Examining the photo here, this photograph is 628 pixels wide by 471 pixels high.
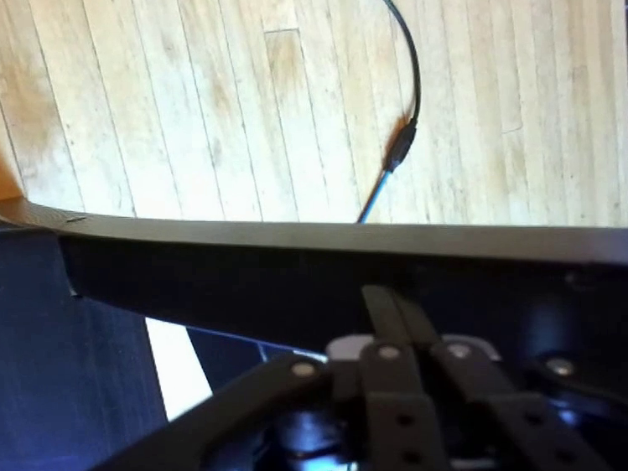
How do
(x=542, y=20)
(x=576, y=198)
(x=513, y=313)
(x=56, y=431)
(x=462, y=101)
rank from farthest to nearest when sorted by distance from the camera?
(x=576, y=198) → (x=542, y=20) → (x=462, y=101) → (x=56, y=431) → (x=513, y=313)

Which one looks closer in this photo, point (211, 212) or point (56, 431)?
point (56, 431)

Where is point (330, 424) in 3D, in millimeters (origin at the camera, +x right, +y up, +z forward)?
(3, -38, 122)

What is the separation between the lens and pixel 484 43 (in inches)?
46.45

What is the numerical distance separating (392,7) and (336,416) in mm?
1012

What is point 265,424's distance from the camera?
10.4 cm

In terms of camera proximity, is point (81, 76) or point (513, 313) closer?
point (513, 313)

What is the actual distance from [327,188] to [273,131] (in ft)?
0.447

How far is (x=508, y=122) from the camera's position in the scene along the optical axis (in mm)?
1247

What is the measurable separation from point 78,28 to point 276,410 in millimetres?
750

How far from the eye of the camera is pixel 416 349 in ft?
0.429

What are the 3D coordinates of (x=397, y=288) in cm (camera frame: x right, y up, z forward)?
(2.2, -1.5, 16.9)

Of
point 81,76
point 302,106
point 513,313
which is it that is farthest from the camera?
point 302,106

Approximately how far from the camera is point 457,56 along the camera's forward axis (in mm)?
1140

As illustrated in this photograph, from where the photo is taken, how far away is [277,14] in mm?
904

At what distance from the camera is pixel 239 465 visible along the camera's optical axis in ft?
0.328

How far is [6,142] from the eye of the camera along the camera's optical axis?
0.710 metres

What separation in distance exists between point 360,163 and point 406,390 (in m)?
0.938

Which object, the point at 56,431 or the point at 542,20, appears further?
the point at 542,20

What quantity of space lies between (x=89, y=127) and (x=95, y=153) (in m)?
0.033

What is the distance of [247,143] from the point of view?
2.947 feet

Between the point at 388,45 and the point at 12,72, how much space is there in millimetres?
593

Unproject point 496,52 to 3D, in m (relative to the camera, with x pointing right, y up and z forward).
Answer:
(0.346, 0.348, 1.205)
